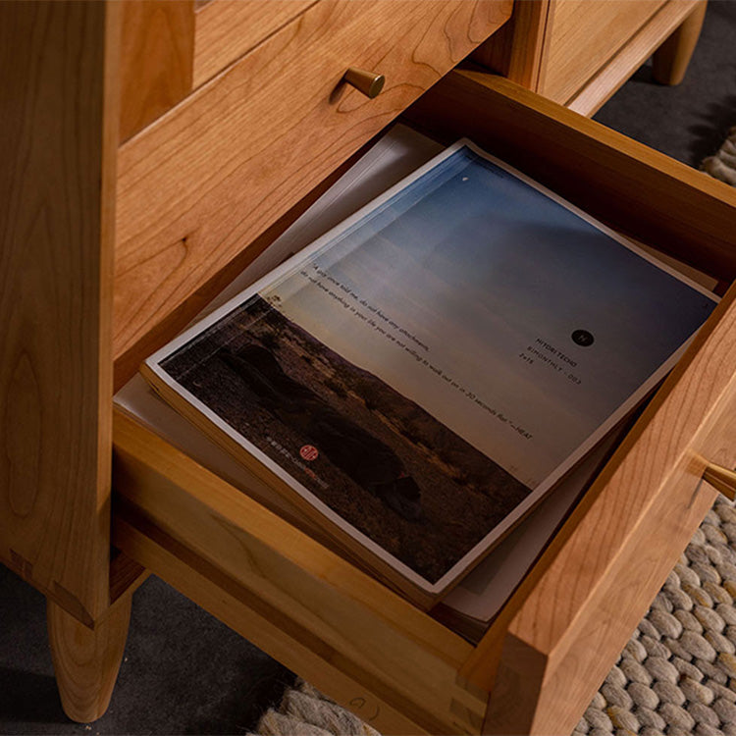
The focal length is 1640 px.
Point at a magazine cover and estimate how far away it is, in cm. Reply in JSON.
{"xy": [433, 361], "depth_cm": 101.7}
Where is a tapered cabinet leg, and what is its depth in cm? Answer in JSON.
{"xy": [87, 657], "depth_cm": 107.8}
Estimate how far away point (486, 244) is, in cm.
108.9
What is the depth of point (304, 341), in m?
1.01
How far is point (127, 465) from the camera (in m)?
0.89
